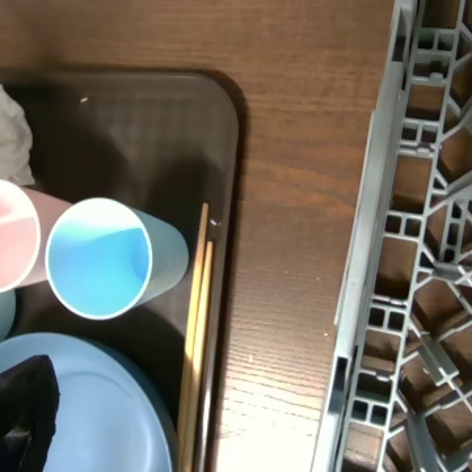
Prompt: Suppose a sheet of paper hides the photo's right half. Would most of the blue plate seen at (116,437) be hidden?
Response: no

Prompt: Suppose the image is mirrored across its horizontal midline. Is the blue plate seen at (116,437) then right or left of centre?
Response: left

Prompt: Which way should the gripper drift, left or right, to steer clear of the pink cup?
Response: right

